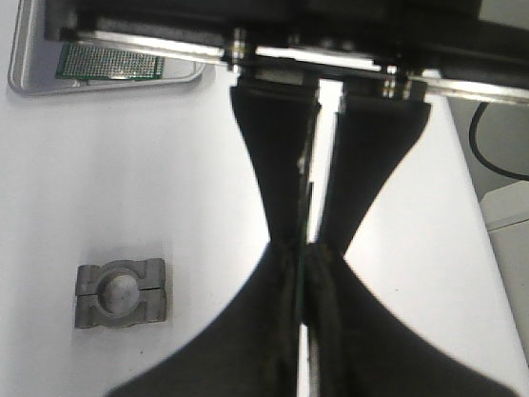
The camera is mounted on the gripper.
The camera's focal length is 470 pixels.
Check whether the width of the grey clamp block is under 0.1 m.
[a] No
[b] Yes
[b]
